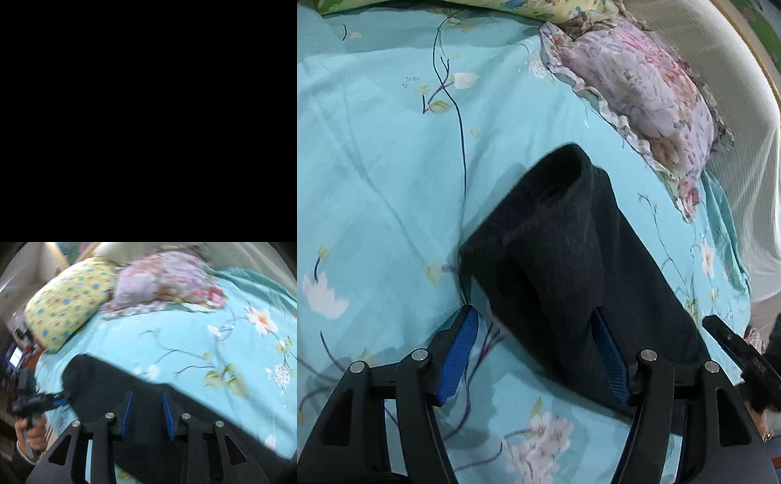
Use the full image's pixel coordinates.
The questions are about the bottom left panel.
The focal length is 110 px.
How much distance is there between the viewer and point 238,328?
18.8cm

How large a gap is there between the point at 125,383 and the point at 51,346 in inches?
16.89

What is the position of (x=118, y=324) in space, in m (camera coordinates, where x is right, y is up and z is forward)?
(-0.096, 0.134, 0.362)

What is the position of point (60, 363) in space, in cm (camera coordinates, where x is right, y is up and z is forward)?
(-34.8, 0.6, 35.9)

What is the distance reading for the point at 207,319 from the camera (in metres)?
0.23

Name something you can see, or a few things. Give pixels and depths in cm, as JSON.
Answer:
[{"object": "yellow pillow", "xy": [63, 303], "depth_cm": 34.8}]

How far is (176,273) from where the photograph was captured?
262 mm

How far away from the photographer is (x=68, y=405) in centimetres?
23.9

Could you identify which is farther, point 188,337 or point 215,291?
point 215,291

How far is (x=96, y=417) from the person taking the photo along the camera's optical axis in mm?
174

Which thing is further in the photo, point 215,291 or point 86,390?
point 215,291

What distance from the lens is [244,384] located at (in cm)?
13.0

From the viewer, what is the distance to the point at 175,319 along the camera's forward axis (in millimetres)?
273

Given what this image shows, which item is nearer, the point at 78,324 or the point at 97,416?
the point at 97,416

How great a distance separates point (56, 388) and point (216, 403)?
1.542 feet

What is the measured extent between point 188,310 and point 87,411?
33.9cm

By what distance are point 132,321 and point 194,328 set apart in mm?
196

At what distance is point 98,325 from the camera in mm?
407
